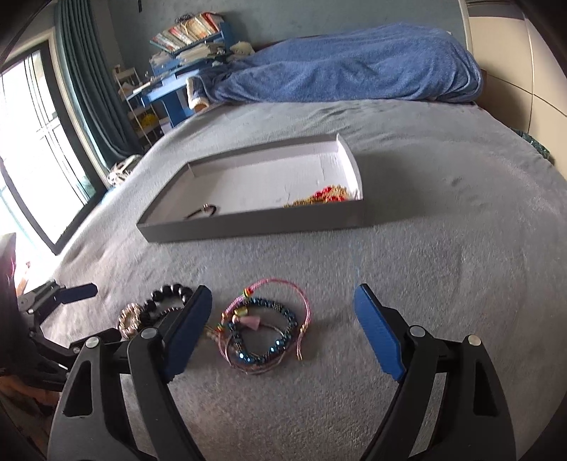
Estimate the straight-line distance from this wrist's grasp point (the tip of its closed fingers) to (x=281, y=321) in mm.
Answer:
55

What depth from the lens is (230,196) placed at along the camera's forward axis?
32.2 cm

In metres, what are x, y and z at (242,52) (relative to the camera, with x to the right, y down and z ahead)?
(-0.283, -1.348, 1.203)

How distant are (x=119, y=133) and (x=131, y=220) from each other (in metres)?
1.929

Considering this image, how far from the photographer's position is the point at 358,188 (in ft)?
0.720

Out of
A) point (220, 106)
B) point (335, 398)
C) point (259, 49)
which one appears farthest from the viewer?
point (259, 49)

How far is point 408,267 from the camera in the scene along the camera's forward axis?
6.93 inches

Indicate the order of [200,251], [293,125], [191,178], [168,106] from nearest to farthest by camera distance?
[200,251], [191,178], [293,125], [168,106]

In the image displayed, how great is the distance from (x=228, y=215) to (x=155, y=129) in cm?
226.9

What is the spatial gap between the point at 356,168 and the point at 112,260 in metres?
0.396

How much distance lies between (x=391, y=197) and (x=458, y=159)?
8.10 inches

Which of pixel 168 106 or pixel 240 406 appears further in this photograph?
pixel 168 106

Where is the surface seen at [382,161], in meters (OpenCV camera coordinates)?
(0.166, -0.117, 0.317)

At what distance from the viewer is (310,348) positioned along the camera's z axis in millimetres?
148

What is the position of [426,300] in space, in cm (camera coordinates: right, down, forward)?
(12.3, 5.7, 14.8)

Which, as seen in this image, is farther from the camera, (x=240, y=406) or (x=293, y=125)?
(x=293, y=125)

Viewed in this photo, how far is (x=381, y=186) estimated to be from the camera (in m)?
0.269

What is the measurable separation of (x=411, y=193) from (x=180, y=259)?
0.306m

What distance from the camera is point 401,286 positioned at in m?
0.165

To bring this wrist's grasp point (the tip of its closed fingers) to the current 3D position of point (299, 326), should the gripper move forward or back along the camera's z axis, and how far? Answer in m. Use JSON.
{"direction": "forward", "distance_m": 0.035}

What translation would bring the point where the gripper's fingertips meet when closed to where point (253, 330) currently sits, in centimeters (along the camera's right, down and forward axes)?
(-2.4, 4.5, 4.0)

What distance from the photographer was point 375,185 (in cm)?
27.4

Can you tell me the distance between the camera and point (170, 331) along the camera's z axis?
71mm

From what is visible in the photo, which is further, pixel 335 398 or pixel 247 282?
pixel 247 282

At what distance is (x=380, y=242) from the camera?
0.670 feet

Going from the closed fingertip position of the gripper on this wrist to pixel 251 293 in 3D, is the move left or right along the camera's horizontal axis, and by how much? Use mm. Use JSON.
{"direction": "left", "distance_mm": 27}

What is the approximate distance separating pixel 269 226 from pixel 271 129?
0.386m
